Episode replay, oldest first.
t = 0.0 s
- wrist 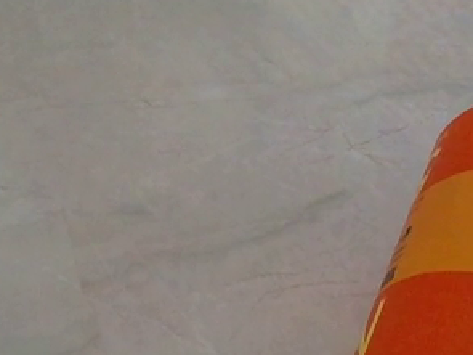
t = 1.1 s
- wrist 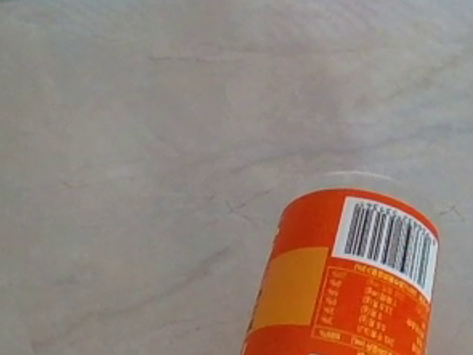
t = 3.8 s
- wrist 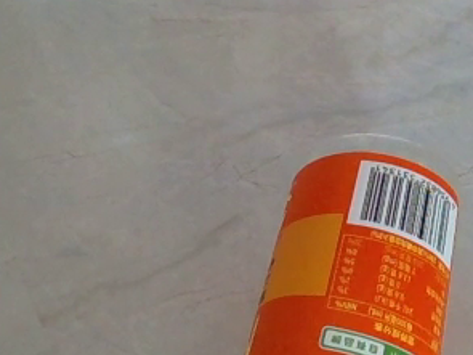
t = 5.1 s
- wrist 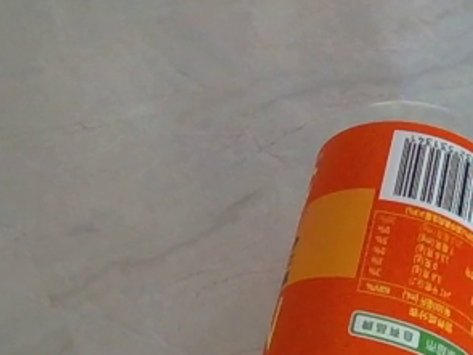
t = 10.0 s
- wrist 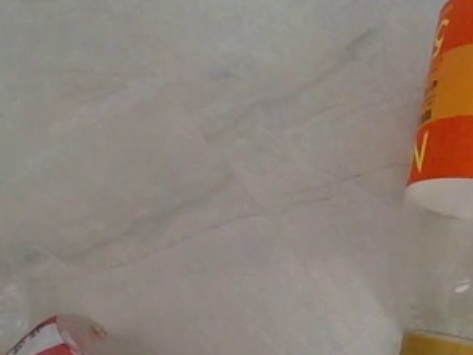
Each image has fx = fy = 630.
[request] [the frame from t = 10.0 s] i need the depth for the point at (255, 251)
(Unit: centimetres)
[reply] around 28.4 centimetres
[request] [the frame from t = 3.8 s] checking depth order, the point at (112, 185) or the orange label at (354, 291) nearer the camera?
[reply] the orange label at (354, 291)
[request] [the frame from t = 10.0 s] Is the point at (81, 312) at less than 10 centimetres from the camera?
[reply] no
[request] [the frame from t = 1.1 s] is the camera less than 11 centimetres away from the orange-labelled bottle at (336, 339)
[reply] no
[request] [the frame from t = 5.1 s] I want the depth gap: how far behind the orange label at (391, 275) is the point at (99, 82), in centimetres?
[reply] around 15.6 centimetres
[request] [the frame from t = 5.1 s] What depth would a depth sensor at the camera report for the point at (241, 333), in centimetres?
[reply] around 22.1 centimetres
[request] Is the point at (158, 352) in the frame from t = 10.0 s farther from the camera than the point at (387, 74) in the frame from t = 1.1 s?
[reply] no
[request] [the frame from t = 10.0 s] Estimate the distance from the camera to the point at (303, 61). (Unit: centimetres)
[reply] around 31.6 centimetres
